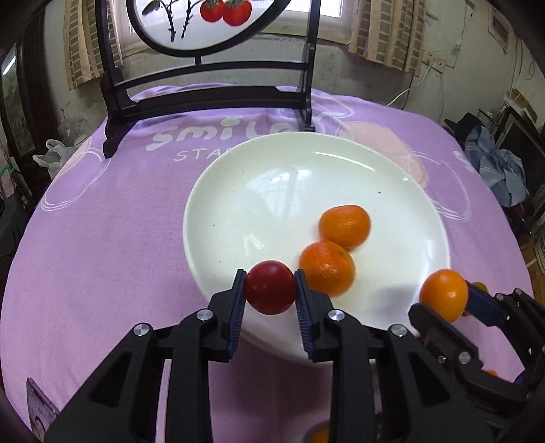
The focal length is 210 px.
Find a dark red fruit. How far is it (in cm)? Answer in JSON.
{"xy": [269, 283], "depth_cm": 10.5}
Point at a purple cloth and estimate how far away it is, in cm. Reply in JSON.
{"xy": [99, 265], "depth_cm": 15.8}
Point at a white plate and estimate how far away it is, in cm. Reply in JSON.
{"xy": [256, 205], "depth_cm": 20.8}
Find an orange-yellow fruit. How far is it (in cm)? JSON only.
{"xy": [328, 266], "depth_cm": 13.2}
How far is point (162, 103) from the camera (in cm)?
28.5
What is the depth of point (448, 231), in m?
0.199
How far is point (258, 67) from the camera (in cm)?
25.1
